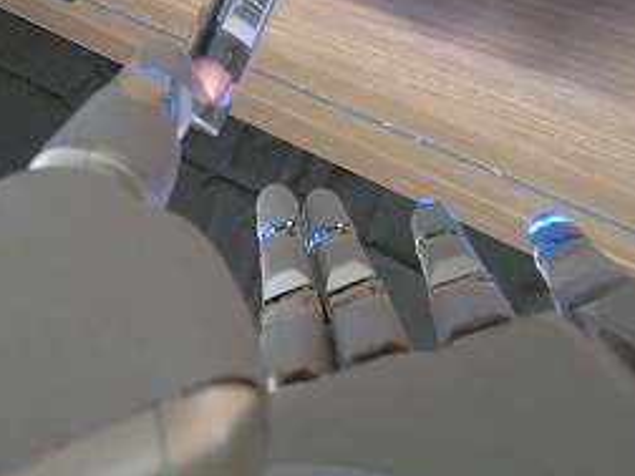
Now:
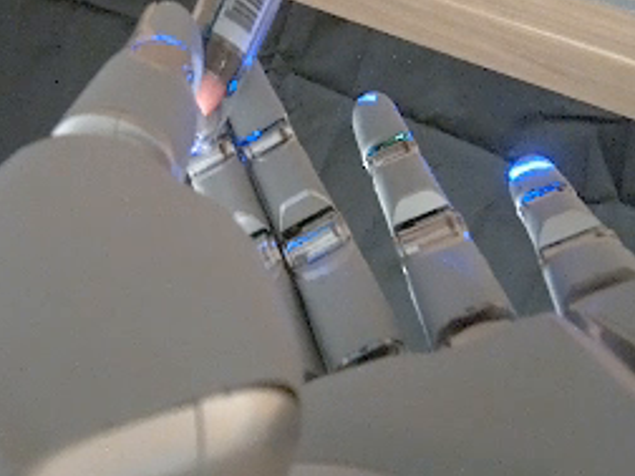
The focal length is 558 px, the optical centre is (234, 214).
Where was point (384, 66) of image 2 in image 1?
[395, 218]
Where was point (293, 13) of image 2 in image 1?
[313, 163]
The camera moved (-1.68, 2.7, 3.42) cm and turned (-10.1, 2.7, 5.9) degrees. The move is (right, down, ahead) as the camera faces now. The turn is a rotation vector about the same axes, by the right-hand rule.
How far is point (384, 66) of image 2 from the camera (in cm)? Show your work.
Same point in image 1: (395, 218)
Lens distortion: small, but non-square pixels can throw off triangulation
Estimated depth ≈ 67.4 cm
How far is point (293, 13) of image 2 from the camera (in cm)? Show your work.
Same point in image 1: (313, 163)
Lens distortion: small, but non-square pixels can throw off triangulation
Estimated depth ≈ 69.3 cm
